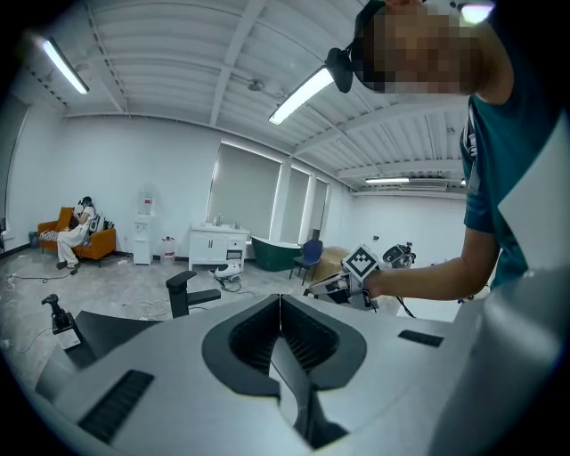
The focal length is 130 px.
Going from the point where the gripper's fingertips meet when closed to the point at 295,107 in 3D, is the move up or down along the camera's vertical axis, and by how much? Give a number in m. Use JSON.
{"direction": "up", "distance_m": 1.629}

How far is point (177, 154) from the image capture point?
6.791ft

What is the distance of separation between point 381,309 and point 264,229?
309.6 centimetres

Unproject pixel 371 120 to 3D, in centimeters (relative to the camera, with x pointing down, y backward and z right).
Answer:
(-163.5, -150.9, 133.5)

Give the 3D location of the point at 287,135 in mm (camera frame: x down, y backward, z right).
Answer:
(-2081, -2695, 63)

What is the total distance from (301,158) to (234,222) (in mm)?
2369

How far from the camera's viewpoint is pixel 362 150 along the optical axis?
2621 millimetres

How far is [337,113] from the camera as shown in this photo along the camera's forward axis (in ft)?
5.720

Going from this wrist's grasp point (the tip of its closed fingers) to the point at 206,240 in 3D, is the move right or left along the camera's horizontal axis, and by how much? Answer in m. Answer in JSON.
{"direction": "left", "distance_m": 1.378}

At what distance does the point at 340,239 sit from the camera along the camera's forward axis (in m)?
4.983

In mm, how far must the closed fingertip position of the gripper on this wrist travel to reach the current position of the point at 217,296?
393

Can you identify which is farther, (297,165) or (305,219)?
(305,219)

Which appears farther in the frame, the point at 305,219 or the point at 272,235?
the point at 305,219

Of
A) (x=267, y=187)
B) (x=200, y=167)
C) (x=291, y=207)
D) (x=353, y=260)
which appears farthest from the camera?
(x=291, y=207)

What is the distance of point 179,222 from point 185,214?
0.207 meters

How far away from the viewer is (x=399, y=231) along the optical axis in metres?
3.683

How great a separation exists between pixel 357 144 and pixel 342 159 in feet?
2.846

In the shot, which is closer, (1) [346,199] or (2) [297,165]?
(2) [297,165]

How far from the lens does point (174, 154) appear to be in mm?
2029

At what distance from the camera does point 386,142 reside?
2.091m

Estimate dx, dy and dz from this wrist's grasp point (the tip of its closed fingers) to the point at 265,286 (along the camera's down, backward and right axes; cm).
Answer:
(96.6, -208.2, -32.9)

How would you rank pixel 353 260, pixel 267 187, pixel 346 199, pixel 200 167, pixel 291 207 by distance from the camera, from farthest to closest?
pixel 346 199
pixel 291 207
pixel 267 187
pixel 200 167
pixel 353 260

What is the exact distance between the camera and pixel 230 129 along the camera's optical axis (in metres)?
2.295

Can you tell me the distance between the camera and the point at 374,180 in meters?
3.409

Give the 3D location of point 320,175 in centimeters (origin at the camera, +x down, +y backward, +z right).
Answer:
(-169.4, -416.0, 117.1)

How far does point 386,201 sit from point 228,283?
5296mm

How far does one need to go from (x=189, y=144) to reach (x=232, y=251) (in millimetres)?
2385
